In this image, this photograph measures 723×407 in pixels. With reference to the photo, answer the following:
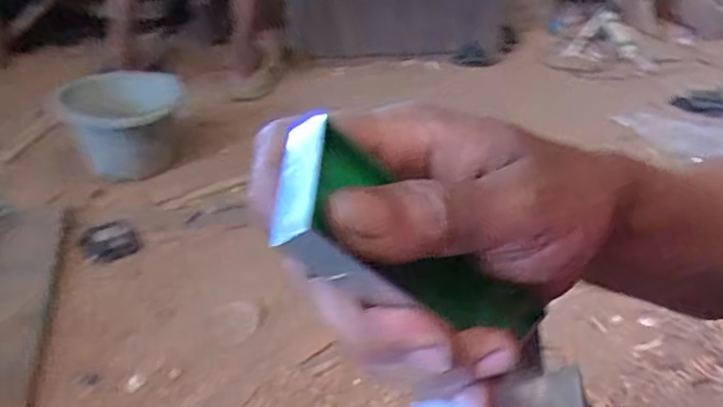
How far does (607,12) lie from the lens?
2290mm

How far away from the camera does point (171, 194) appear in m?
1.348

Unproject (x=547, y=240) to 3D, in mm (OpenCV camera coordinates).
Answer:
(55, 11, 181)

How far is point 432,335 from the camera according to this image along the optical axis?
0.532 ft

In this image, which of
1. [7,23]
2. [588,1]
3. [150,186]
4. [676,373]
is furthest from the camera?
[588,1]

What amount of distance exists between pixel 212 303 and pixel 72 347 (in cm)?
21.2

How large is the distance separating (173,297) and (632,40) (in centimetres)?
176.4

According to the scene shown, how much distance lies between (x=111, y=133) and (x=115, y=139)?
1.8cm

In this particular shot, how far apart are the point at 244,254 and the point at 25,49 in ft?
4.785

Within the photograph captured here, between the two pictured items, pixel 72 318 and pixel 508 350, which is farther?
pixel 72 318

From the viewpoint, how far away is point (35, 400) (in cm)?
90.0

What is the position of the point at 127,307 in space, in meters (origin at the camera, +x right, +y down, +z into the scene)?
(-0.379, 0.170, 1.062)

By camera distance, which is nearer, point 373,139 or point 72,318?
point 373,139

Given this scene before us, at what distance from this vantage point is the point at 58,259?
1160 mm

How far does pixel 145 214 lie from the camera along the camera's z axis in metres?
1.280

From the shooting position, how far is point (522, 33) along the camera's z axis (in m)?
2.191

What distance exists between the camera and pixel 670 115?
1.683 m

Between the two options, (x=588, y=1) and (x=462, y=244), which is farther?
(x=588, y=1)

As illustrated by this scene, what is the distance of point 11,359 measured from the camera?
3.144 feet

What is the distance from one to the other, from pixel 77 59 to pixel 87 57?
0.032m

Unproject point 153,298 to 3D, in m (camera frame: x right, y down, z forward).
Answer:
(-0.341, 0.157, 1.069)

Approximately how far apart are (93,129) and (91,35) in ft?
2.658

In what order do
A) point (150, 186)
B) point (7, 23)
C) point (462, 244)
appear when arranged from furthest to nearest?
point (7, 23) > point (150, 186) > point (462, 244)
